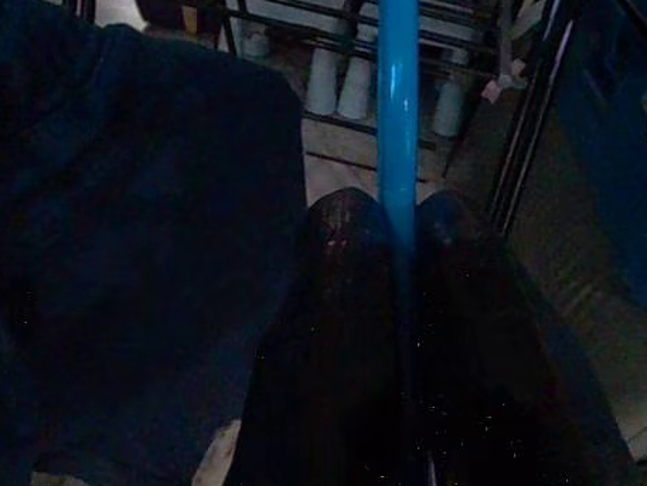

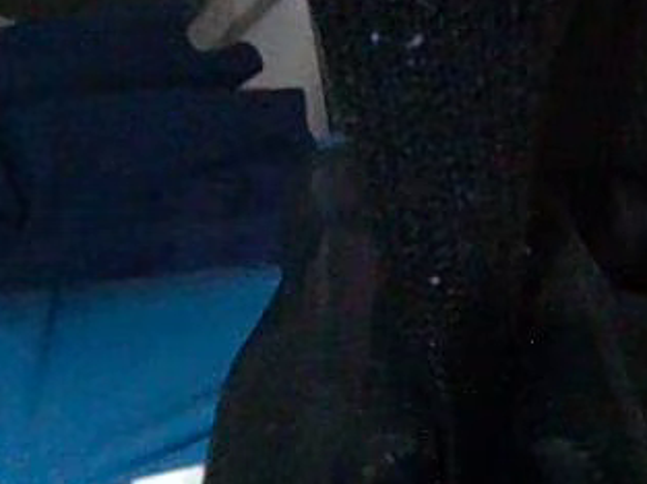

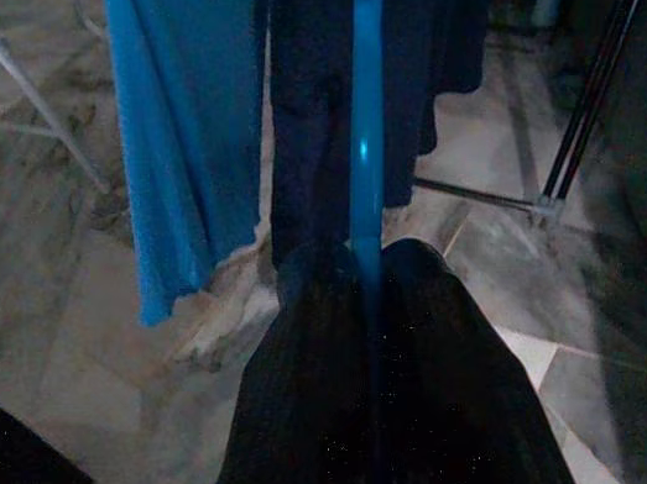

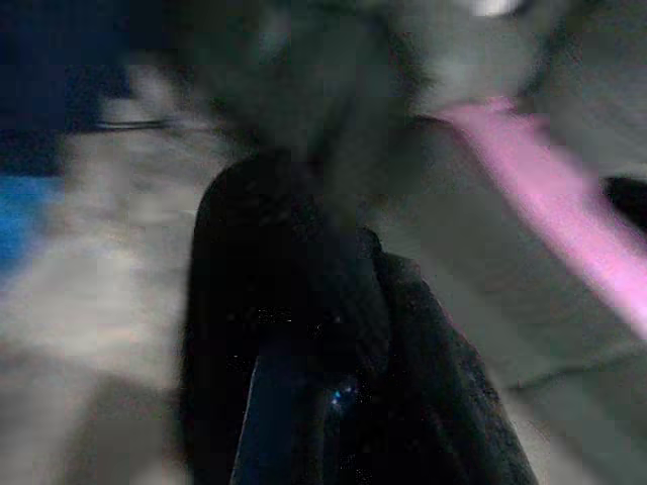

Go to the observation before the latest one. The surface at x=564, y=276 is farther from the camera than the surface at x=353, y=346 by 85.4 centimetres.
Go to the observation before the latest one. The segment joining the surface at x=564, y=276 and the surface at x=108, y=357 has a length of 81.3 centimetres.
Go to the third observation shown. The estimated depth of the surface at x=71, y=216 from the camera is 101.5 centimetres.
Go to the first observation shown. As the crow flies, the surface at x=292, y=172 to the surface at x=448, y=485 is 25.9 centimetres.
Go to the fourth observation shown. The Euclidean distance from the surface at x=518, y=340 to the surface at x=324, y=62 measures 74.9 centimetres.
